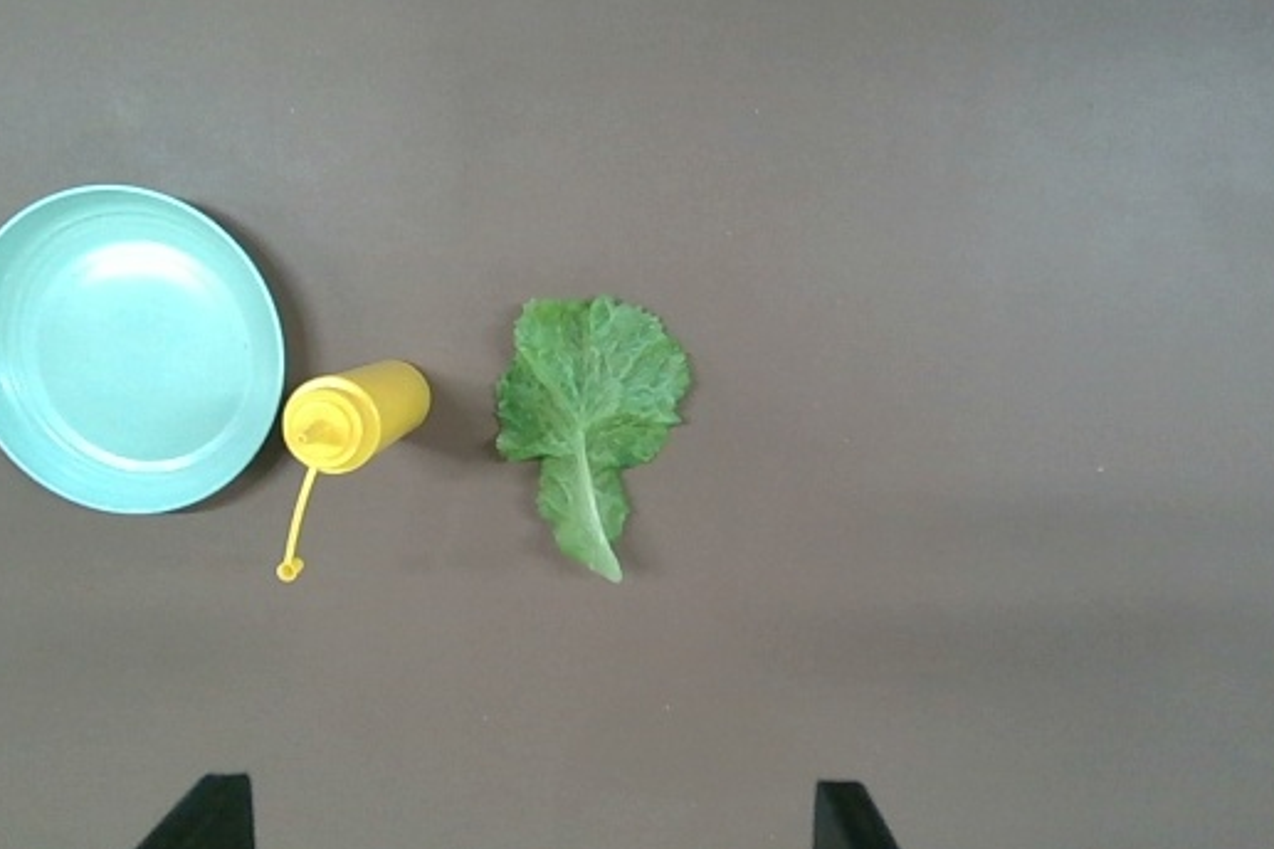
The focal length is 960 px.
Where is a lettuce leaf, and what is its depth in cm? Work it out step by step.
Location: (593, 408)
Endpoints: (542, 518), (625, 301)
Size in the image = sqrt((625 - 542)**2 + (518 - 301)**2) = 232 px
Physical size ~ 14.2 cm
Distance from the camera = focal length * physical size / size in the image = 960 * 14.2 / 232 = 58.8 cm
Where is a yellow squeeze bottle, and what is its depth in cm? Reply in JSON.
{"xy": [359, 413], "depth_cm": 45.4}
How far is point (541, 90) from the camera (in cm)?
56.5
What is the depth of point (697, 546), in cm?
61.4
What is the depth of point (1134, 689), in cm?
62.5
